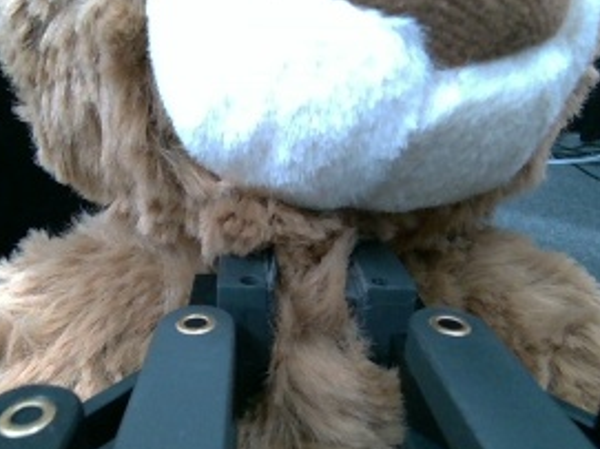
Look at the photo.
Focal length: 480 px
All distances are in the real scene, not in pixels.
For the log: distance between the spot at x=249, y=372 and the spot at x=594, y=231?
Answer:
66.3 in
how far is the spot at x=291, y=235 from the spot at x=516, y=138 in real life
Answer:
1.6 in
Depth estimate for the spot at x=488, y=14, please.
Answer:
2.8 in
Depth to the spot at x=291, y=235, please.
Answer:
3.4 in
Find the depth of the spot at x=282, y=326.
Answer:
3.3 in
